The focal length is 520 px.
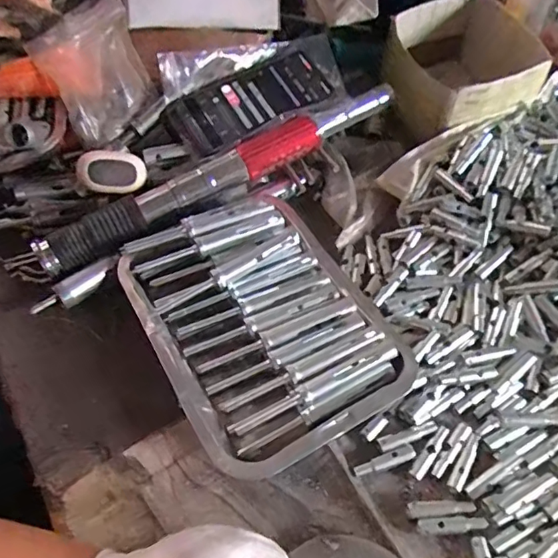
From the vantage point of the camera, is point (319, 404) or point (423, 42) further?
point (423, 42)

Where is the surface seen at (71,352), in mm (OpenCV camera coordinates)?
(-185, 65, 464)

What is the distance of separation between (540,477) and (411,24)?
0.51 meters

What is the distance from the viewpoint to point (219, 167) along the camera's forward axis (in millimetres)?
537

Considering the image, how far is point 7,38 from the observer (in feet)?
1.79

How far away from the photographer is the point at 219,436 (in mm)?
418

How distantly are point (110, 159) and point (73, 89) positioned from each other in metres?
0.15

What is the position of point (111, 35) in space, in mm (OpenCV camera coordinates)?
(-178, -257, 565)

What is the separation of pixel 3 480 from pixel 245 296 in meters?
0.36

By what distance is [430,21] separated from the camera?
0.64 m

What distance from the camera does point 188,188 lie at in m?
0.53

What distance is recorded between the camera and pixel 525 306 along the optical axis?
18.60 inches

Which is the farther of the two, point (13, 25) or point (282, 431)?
point (13, 25)

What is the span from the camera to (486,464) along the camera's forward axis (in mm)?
407

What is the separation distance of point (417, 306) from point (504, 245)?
4.43 inches

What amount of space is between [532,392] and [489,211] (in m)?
0.18

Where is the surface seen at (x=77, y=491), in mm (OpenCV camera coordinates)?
(-154, 163, 394)

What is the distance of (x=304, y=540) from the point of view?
0.37 metres

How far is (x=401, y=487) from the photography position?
40.2cm

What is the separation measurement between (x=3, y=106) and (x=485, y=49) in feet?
1.81

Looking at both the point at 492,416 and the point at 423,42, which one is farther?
the point at 423,42

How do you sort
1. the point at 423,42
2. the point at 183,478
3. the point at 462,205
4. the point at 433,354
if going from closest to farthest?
1. the point at 183,478
2. the point at 433,354
3. the point at 462,205
4. the point at 423,42

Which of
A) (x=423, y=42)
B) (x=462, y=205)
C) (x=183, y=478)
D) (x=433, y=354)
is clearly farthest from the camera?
(x=423, y=42)
